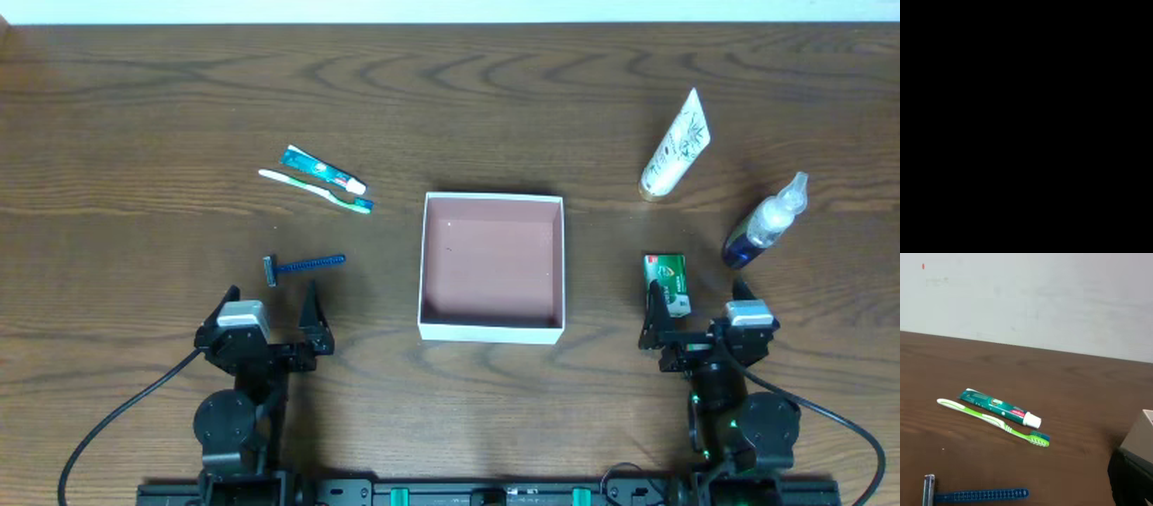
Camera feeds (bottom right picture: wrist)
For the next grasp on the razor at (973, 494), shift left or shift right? Left
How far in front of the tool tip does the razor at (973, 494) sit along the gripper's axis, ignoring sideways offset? About 9.6 cm
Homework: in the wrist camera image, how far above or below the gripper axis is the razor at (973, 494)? Down 14.8 cm
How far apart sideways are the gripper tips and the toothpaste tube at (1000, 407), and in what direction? Right 0.9 cm
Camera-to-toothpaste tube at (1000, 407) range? About 36.0 cm
